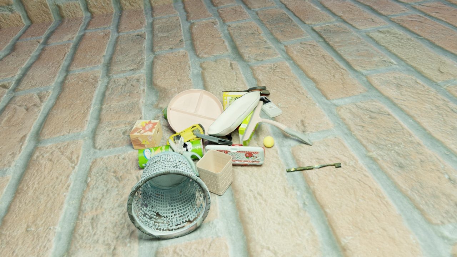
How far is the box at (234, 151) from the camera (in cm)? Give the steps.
Edges: (205, 149), (264, 152)
Actual span parallel to the image plane ≈ 20.8 cm
Span in pixels = √((264 - 205)² + (152 - 149)²) = 59 px
Focal length ≈ 330 px
Depth = focal length · actual span / span in pixels = 330 · 20.8 / 59 = 116.3 cm
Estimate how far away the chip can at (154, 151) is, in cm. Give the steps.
Edges: (138, 159), (203, 147)
Actual span parallel to the image plane ≈ 24.0 cm
Span in pixels = √((203 - 138)² + (159 - 147)²) = 66 px
Depth = focal length · actual span / span in pixels = 330 · 24.0 / 66 = 120.0 cm
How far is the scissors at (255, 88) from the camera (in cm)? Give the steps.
Edges: (223, 91), (269, 94)
Actual span parallel to the image plane ≈ 20.0 cm
Span in pixels = √((269 - 223)² + (94 - 91)²) = 46 px
Depth = focal length · actual span / span in pixels = 330 · 20.0 / 46 = 143.5 cm
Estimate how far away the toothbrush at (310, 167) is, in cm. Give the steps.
Edges: (286, 170), (341, 164)
Actual span parallel to the image plane ≈ 18.6 cm
Span in pixels = √((341 - 286)² + (170 - 164)²) = 55 px
Depth = focal length · actual span / span in pixels = 330 · 18.6 / 55 = 111.6 cm
